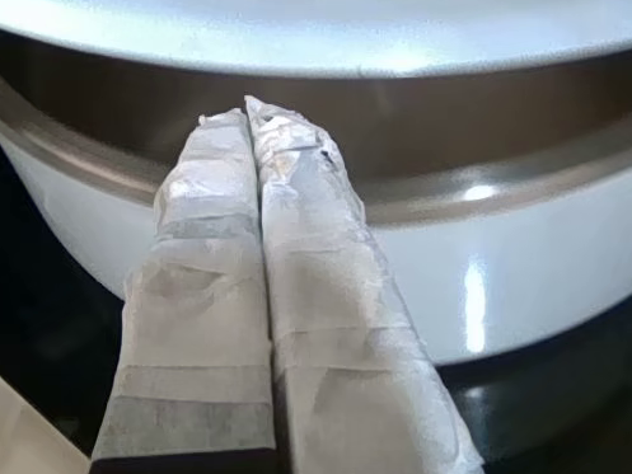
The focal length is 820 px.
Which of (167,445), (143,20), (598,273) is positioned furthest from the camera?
(598,273)

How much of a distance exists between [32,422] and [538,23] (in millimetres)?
225

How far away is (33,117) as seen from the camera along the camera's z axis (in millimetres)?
231

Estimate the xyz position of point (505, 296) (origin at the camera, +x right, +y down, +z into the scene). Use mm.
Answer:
(53, 17, 249)

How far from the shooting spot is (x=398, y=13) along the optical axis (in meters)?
0.16

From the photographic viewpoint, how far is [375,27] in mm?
161

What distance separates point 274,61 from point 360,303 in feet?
0.28

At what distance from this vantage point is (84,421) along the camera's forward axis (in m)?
0.29

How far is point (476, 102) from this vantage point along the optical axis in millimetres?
329

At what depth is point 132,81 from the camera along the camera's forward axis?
0.33 meters

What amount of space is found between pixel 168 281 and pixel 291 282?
1.3 centimetres

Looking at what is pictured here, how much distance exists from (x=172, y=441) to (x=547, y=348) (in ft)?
0.77

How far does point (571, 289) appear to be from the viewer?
264 millimetres

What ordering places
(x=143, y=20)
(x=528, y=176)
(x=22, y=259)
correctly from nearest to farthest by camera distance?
(x=143, y=20) < (x=528, y=176) < (x=22, y=259)

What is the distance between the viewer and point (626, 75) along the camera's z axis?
0.963ft

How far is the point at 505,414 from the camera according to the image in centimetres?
27.8

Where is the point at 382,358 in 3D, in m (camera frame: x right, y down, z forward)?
(0.006, 0.011, 0.079)

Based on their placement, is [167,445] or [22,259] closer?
[167,445]

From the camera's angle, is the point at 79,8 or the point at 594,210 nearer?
the point at 79,8

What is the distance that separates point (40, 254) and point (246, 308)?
0.27 m

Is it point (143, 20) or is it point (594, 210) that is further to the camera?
point (594, 210)

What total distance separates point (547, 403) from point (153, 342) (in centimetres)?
22.2

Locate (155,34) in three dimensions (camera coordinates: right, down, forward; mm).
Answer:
(-34, -42, 162)
